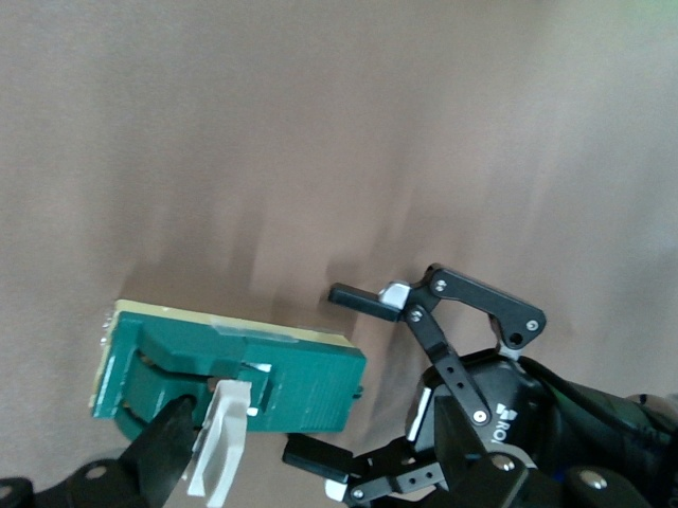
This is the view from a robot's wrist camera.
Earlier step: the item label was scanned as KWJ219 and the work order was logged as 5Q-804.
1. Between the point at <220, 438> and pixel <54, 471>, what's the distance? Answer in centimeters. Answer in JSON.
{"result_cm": 10.5}
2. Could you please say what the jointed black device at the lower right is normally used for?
It is normally used for grasping and holding objects.
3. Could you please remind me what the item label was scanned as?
It was KWJ219.
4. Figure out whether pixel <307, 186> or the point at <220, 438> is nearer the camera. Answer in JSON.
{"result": "point at <220, 438>"}
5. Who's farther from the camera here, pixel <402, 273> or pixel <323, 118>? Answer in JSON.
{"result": "pixel <402, 273>"}
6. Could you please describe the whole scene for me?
A teal plastic-looking object with a cream edge rests on a plain, brownish-grey surface. A black robotic gripper with jointed fingers reaches in from the lower right, and another black mechanical part with a white piece near it is at the lower left. Soft shadows fall on the surface around them.
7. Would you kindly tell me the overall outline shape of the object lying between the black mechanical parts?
It is roughly rectangular.
